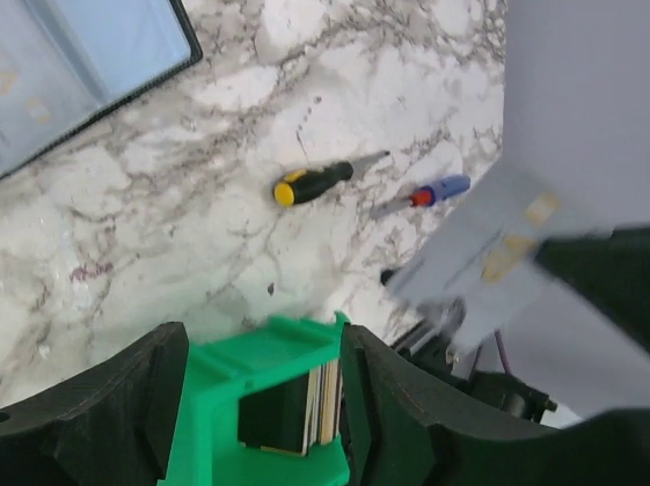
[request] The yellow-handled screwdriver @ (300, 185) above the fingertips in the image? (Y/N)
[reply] Y.
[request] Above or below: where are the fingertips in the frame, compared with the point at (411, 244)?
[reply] Below.
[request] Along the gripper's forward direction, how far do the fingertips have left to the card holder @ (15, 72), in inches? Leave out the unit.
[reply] 5
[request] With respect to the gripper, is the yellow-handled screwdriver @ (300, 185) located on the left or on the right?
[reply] right
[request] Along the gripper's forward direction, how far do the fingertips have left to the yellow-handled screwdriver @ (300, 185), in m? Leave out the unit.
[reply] 0.19
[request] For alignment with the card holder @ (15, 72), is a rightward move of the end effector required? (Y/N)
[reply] N.
